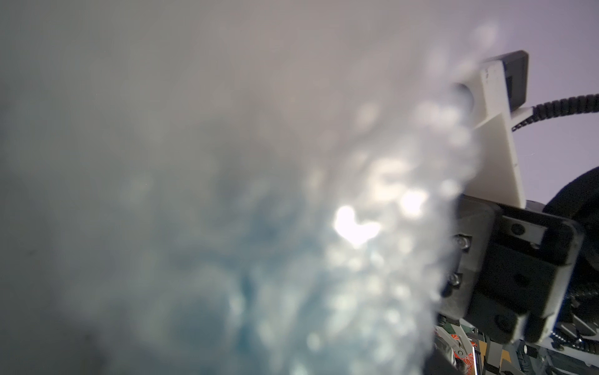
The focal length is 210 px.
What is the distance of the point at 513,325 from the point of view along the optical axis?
0.115 m

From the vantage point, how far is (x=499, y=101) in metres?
0.112

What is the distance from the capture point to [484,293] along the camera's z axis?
0.403ft

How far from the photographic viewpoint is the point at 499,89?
0.365 feet

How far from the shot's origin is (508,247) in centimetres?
11.8

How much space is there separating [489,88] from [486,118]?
0.015 m

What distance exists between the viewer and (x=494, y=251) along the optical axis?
12.1cm

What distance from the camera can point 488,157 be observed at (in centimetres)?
12.6

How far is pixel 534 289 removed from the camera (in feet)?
0.367

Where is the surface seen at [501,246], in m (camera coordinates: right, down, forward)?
(0.117, 0.033, 0.119)

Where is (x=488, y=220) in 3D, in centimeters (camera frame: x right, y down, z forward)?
(10.9, 1.9, 11.9)

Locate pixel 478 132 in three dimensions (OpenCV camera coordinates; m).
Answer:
(0.109, -0.029, 0.125)

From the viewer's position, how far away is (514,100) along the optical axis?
12.0 centimetres

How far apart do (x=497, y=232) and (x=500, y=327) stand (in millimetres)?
50

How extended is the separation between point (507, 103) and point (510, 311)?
4.22 inches
